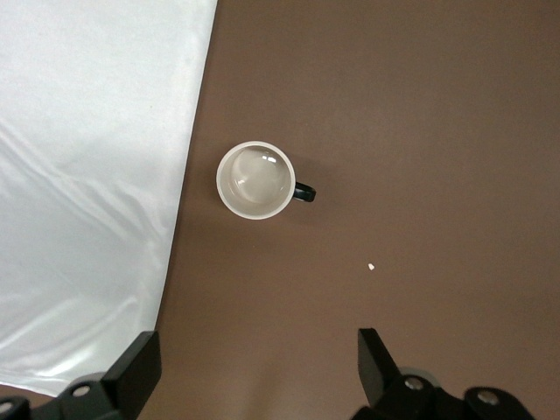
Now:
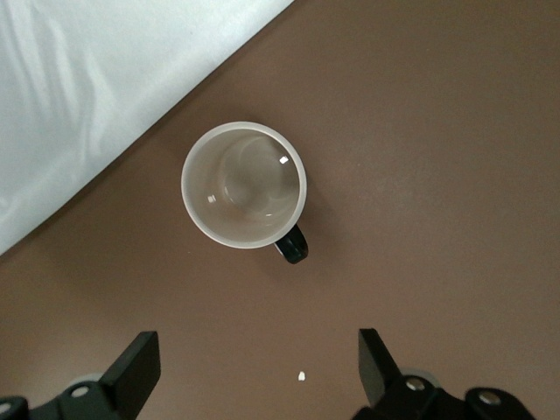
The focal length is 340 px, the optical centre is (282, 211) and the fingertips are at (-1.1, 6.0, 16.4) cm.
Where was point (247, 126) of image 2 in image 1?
[233, 150]
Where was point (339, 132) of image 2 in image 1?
[282, 115]
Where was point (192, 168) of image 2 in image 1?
[223, 191]
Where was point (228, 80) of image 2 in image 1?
[202, 136]
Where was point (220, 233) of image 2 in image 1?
[260, 214]
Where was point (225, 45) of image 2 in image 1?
[187, 120]
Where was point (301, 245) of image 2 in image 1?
[308, 188]
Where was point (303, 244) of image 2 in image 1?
[309, 187]
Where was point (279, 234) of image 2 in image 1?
[291, 191]
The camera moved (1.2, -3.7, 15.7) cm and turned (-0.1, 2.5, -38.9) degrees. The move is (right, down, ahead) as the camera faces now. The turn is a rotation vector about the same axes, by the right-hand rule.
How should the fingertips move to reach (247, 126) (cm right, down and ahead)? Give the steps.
Same point in image 1: (233, 150)
Lens distortion: small, but the point shifts too little to triangulate reliably
Depth by eye ~ 25.5 cm
Right of the camera = (x - centre x) * depth / focal length = (247 - 282) * 25.5 / 340 = -2.6 cm
Down from the camera = (y - centre y) * depth / focal length = (126 - 211) * 25.5 / 340 = -6.4 cm
Offset = (right, down, depth) - fingertips = (-2.6, -6.4, 25.5) - (-1.1, 6.0, 16.4) = (-1.5, -12.4, 9.1) cm
If I closed now, would that point be between the fingertips? no
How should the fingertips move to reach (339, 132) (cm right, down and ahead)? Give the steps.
Same point in image 1: (282, 115)
Lens distortion: small, but the point shifts too little to triangulate reliably
Depth by eye ~ 32.2 cm
Right of the camera = (x - centre x) * depth / focal length = (339 - 282) * 32.2 / 340 = 5.4 cm
Down from the camera = (y - centre y) * depth / focal length = (132 - 211) * 32.2 / 340 = -7.5 cm
Offset = (right, down, depth) - fingertips = (5.4, -7.5, 32.2) - (-1.1, 6.0, 16.4) = (6.5, -13.5, 15.8) cm
If I closed now, would that point be between the fingertips? no
